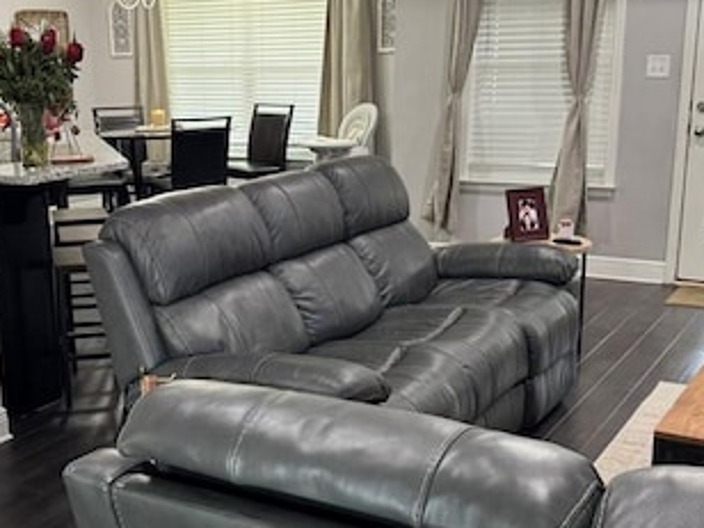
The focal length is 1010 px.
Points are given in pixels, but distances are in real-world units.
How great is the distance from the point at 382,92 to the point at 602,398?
395 cm

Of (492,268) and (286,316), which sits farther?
(492,268)

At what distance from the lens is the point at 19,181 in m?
3.78

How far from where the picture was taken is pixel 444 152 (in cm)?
685

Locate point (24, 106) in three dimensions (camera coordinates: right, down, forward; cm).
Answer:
(-133, -64, 400)

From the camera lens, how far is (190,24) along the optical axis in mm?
8699

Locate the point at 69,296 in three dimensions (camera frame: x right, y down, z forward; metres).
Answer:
(-1.26, 0.14, 4.40)

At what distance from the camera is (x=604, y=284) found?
644 cm

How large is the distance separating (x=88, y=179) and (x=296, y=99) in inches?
164

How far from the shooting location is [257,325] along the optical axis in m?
3.30

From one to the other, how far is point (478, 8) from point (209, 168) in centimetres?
215

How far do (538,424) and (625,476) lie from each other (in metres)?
2.82

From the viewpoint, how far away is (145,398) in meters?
1.51

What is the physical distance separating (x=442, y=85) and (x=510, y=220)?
89.7 inches

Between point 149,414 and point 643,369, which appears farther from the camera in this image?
point 643,369

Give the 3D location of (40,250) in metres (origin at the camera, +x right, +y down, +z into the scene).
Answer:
(-1.31, -0.06, 4.13)

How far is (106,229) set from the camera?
3.04 meters

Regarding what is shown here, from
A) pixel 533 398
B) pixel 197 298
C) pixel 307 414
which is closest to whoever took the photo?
pixel 307 414

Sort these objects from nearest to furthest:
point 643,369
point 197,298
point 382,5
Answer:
point 197,298 → point 643,369 → point 382,5

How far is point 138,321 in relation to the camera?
2973 mm

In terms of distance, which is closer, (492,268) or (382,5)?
(492,268)

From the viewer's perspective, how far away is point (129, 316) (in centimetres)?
296

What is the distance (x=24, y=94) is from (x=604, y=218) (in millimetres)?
3888
